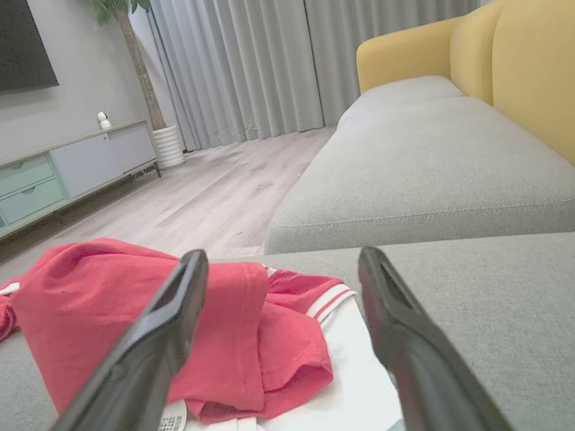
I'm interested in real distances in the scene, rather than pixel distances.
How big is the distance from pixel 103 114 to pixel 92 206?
86.2cm

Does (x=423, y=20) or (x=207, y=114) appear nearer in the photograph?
(x=423, y=20)

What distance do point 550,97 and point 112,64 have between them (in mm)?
3446

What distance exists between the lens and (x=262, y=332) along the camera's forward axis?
0.910 feet

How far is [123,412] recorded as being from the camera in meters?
0.06

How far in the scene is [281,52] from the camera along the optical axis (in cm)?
367.6

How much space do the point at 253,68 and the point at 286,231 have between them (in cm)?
344.8

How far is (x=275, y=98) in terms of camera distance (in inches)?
151.79

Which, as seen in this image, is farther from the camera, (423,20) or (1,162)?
(423,20)

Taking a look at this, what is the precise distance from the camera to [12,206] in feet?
6.55

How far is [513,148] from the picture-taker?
29.28 inches

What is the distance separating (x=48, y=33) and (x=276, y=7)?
1.93m

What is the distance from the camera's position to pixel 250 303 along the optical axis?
0.26 metres

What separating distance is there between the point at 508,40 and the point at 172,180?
2.46 metres

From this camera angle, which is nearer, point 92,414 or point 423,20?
point 92,414

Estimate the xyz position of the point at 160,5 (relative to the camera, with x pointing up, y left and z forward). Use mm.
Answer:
(2095, 1266, 3752)

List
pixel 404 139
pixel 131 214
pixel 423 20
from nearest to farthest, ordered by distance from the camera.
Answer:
1. pixel 404 139
2. pixel 131 214
3. pixel 423 20

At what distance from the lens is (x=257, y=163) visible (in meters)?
2.91

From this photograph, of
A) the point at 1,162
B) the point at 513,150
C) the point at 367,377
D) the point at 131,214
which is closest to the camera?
the point at 367,377

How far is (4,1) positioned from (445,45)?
112.22 inches

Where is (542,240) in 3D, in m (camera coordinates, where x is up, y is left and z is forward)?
(-0.026, -0.270, 0.397)

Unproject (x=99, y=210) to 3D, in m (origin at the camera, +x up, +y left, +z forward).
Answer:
(0.034, 1.318, 2.583)

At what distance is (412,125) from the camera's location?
42.13 inches
